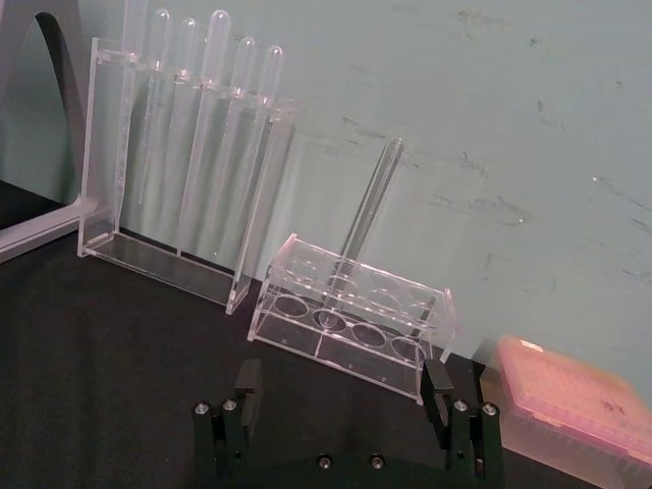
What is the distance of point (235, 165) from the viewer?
38.4cm

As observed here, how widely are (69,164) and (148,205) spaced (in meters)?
0.100

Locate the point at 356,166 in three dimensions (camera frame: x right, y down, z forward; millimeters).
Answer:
(29, -71, 363)

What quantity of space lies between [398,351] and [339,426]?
0.108 metres

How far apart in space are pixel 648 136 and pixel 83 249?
0.484 meters

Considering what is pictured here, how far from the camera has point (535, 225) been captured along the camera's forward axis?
34.9cm

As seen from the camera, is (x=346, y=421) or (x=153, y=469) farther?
(x=346, y=421)

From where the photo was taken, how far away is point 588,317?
0.368 m

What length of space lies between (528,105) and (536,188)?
2.73 inches

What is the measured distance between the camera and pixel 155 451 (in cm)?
22.8

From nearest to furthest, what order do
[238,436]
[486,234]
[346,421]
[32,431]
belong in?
1. [238,436]
2. [32,431]
3. [346,421]
4. [486,234]

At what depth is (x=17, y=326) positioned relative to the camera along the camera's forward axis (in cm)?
27.5

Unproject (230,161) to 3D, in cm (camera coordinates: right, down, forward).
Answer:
(-8.9, -8.0, 38.4)

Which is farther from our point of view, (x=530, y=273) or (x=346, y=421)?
(x=530, y=273)

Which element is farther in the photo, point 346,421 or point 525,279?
point 525,279

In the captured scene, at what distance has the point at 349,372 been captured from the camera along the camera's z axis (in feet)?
1.098

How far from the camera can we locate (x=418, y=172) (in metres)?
0.354

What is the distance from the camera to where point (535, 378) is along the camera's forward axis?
320 millimetres

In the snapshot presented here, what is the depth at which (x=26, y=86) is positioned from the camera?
1.339ft

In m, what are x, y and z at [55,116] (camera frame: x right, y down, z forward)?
(-0.279, -0.133, 0.413)

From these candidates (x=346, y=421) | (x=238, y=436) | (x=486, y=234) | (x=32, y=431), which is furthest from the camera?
(x=486, y=234)

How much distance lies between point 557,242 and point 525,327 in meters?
0.089

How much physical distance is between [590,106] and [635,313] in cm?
19.1
